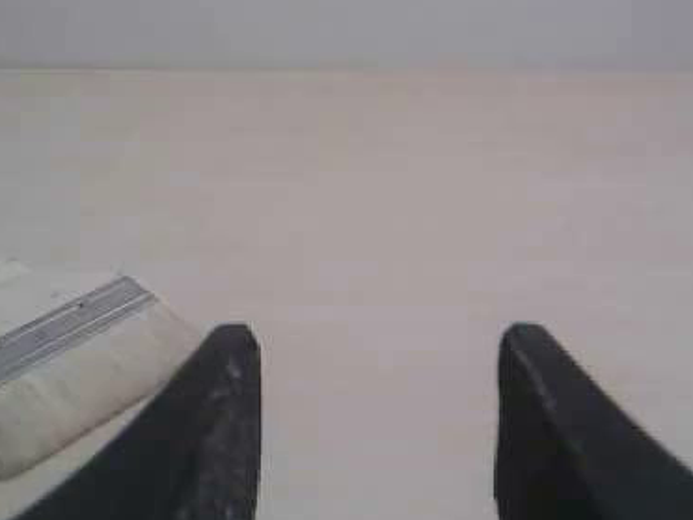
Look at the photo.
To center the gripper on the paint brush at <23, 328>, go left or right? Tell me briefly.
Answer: Looks like left.
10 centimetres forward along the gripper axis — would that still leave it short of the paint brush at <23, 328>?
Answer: Yes.
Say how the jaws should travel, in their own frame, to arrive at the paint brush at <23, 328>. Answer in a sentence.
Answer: Go 15.7 centimetres to the left, 15.7 centimetres down and 26.4 centimetres forward.
